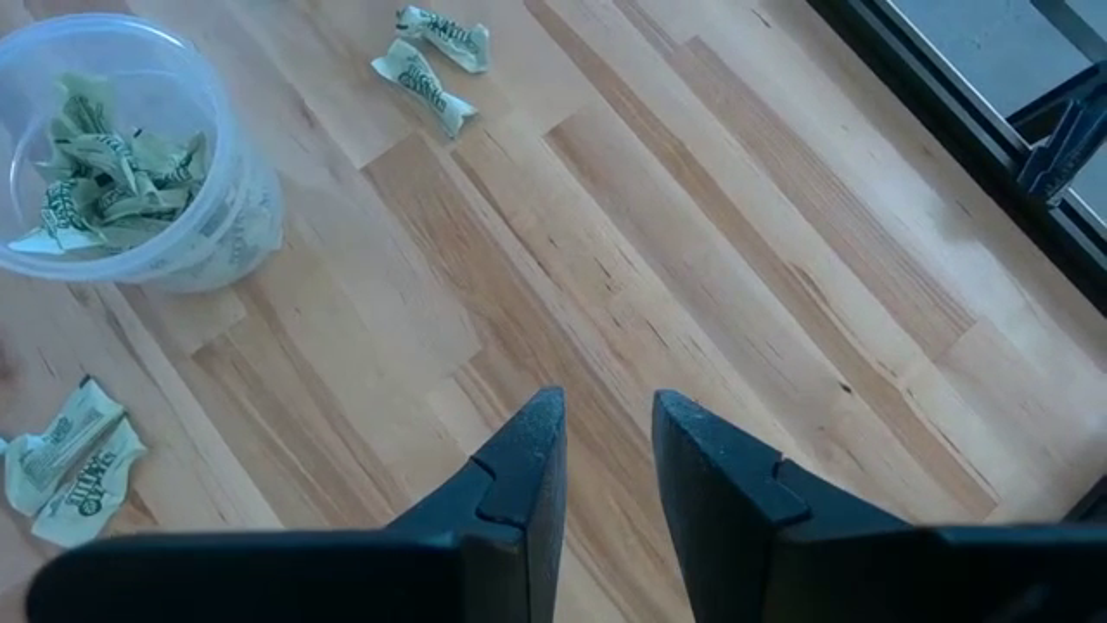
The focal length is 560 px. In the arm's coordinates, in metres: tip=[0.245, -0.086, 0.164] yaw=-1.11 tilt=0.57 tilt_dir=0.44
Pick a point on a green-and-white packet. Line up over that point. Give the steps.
Green-and-white packet: at (78, 511)
Spot straight below the gripper: (582, 423)
Error right in the image ≈ -0.235 m
Error up in the image ≈ -0.042 m
Image right, in the arm's axes = (cos(yaw), sin(yaw)) = (cos(-1.11), sin(-1.11)) = (0.445, -0.896)
Image up, in the arm's axes = (-sin(yaw), cos(yaw)) = (0.896, 0.445)
Move = error right * image right + error up * image up = -0.235 * (0.445, -0.896) + (-0.042) * (0.896, 0.445) = (-0.142, 0.192) m
Goal = tip + move = (0.245, -0.086) + (-0.142, 0.192) = (0.103, 0.106) m
Distance to move = sqrt((-0.142)^2 + 0.192^2) = 0.239 m
Lined up already (within 0.02 m)? 0.239 >= 0.02, so no
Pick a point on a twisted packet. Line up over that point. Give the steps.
Twisted packet: at (402, 66)
Spot straight below the gripper: (582, 423)
Error right in the image ≈ -0.100 m
Error up in the image ≈ 0.192 m
Image right, in the arm's axes = (cos(yaw), sin(yaw)) = (cos(-1.11), sin(-1.11)) = (0.445, -0.896)
Image up, in the arm's axes = (-sin(yaw), cos(yaw)) = (0.896, 0.445)
Move = error right * image right + error up * image up = -0.100 * (0.445, -0.896) + 0.192 * (0.896, 0.445) = (0.128, 0.175) m
Goal = tip + move = (0.245, -0.086) + (0.128, 0.175) = (0.373, 0.089) m
Distance to move = sqrt(0.128^2 + 0.175^2) = 0.217 m
Lined up already (within 0.02 m)? 0.217 >= 0.02, so no
